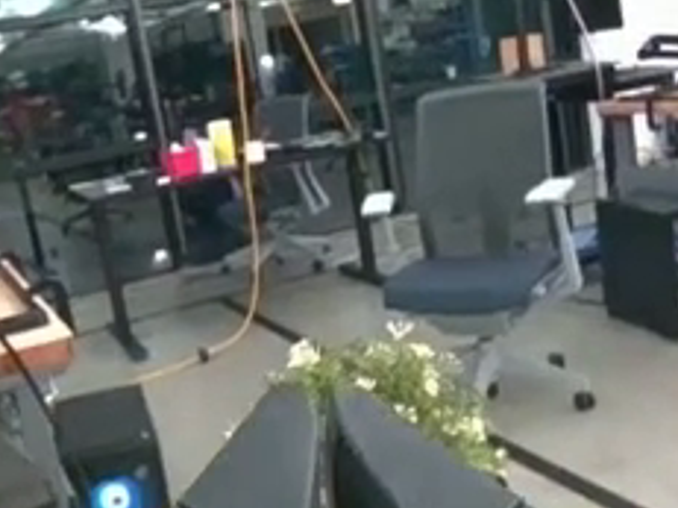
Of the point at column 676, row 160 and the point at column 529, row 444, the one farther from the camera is the point at column 676, row 160.
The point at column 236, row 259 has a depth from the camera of 5.01 m.
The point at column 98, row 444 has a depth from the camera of 2.11 m.
